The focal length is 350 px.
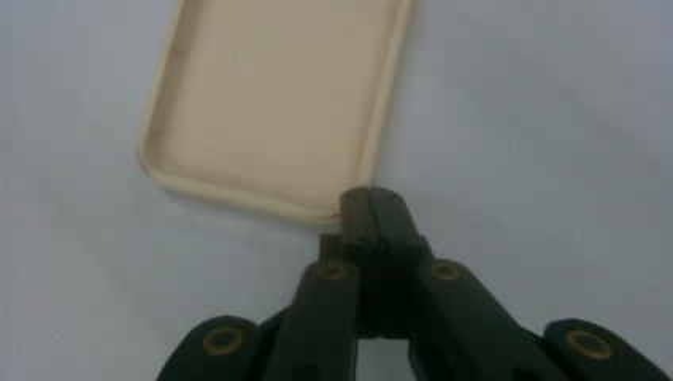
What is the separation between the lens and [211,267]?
12.3 cm

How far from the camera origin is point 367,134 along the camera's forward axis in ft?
0.336

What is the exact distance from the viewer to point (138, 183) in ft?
0.429

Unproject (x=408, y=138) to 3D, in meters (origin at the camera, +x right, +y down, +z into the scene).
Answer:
(0.025, -0.018, 0.120)

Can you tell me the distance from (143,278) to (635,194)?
0.555 ft

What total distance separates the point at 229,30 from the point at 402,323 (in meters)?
0.117

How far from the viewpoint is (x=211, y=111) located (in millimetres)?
115

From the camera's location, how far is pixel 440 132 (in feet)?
0.390

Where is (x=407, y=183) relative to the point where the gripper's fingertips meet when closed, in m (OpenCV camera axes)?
(0.016, -0.009, 0.006)

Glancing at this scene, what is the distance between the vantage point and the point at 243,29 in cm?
12.8

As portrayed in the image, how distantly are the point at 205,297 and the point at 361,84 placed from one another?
3.57 inches

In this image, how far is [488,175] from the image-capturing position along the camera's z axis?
0.379 feet

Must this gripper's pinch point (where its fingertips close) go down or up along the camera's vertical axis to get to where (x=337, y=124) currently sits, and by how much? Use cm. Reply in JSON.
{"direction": "up", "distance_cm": 2.7}

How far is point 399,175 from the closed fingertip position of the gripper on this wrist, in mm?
18

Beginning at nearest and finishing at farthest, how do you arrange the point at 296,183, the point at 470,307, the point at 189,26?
the point at 470,307, the point at 296,183, the point at 189,26

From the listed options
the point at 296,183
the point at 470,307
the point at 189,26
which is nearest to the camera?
the point at 470,307

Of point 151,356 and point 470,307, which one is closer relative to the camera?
point 470,307

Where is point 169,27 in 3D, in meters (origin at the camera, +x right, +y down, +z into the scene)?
(-0.066, -0.064, 0.136)

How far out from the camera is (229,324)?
6.0 cm

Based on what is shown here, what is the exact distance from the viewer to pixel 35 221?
0.440 feet

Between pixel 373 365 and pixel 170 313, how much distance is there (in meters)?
0.076

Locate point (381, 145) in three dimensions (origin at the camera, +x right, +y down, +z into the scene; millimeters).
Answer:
(15, -15, 115)

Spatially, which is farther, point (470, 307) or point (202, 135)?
point (202, 135)

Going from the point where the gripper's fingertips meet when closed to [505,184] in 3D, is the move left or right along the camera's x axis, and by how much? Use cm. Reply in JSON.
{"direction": "right", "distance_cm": 4.8}

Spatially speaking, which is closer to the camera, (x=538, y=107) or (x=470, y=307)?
(x=470, y=307)

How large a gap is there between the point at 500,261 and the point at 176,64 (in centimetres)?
13.9
